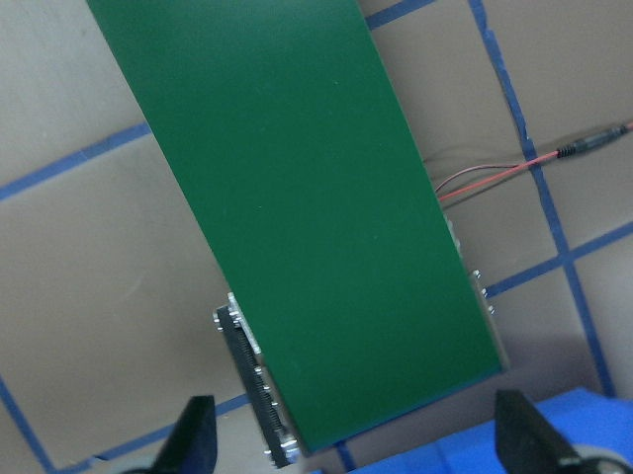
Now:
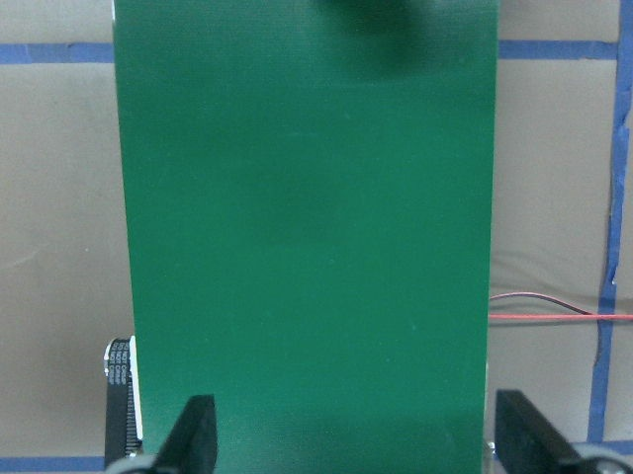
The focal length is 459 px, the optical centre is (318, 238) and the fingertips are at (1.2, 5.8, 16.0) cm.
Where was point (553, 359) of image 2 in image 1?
[510, 207]
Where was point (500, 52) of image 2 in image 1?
[382, 19]
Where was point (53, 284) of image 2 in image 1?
[160, 296]
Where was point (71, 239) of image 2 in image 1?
[159, 261]
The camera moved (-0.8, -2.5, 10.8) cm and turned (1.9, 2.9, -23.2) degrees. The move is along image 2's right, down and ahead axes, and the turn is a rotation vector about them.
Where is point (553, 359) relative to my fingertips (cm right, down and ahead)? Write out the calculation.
In image 1: (510, 207)
Lens distortion: small
Without the rotation = (510, 207) rotated by (-1.9, -2.9, 23.2) degrees = (478, 294)
Shift in x = 478 - 553 = -75 px
Pixels from centre = 478 - 318 = 160 px
Depth = (focal length * move right - pixels from centre * move ahead) / shift = (459 * (-0.8) - 160 * 10.8) / (-75) = (-367.2 - 1728) / (-75) = -2095.2 / (-75) = 27.9 cm
Right of the camera = (x - centre x) * depth / focal length = (553 - 318) * 27.9 / 459 = 14.3 cm
Down from the camera = (y - centre y) * depth / focal length = (359 - 238) * 27.9 / 459 = 7.4 cm
Offset = (right, down, depth) - fingertips = (14.3, 7.4, 27.9) - (1.2, 5.8, 16.0) = (13.1, 1.6, 11.9) cm
Between the fingers? no
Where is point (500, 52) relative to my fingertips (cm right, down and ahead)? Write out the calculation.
In image 1: (382, 19)
Lens distortion: small
Without the rotation = (382, 19) rotated by (-1.9, -2.9, 23.2) degrees = (434, 76)
Shift in x = 434 - 500 = -66 px
Pixels from centre = 434 - 318 = 116 px
Depth = (focal length * move right - pixels from centre * move ahead) / shift = (459 * (-0.8) - 116 * 10.8) / (-66) = (-367.2 - 1252.8) / (-66) = -1620 / (-66) = 24.5 cm
Right of the camera = (x - centre x) * depth / focal length = (500 - 318) * 24.5 / 459 = 9.7 cm
Down from the camera = (y - centre y) * depth / focal length = (52 - 238) * 24.5 / 459 = -9.9 cm
Offset = (right, down, depth) - fingertips = (9.7, -9.9, 24.5) - (1.2, 5.8, 16.0) = (8.5, -15.7, 8.5) cm
Between the fingers? no
